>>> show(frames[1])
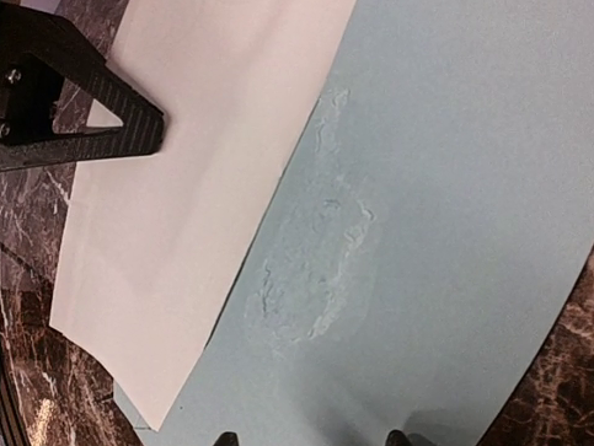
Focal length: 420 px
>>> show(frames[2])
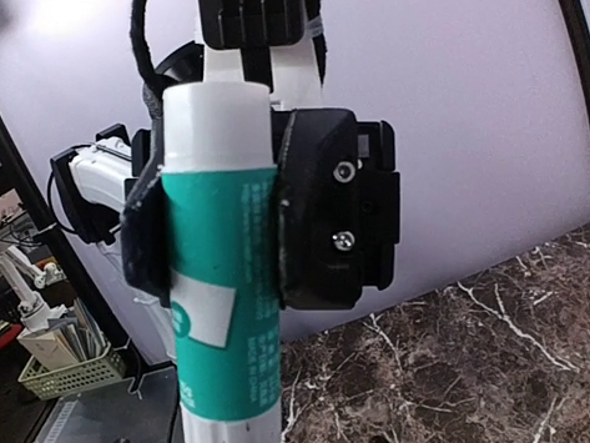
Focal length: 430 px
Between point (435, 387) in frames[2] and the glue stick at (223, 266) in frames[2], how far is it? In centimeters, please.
around 52.3cm
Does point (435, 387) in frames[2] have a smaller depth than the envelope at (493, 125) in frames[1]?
no
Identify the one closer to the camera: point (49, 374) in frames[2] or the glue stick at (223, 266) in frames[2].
the glue stick at (223, 266) in frames[2]
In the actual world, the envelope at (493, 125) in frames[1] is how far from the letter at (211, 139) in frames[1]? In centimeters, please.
around 9.3cm
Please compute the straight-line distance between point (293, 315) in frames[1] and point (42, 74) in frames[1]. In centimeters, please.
around 13.4cm
